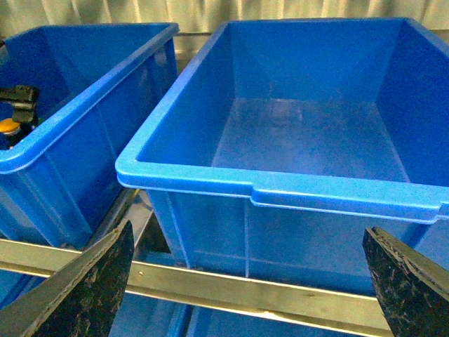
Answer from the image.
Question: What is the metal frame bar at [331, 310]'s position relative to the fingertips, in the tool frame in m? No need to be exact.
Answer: Right by 0.11 m / down by 0.21 m / forward by 0.11 m

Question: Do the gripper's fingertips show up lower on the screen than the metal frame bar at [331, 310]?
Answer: No

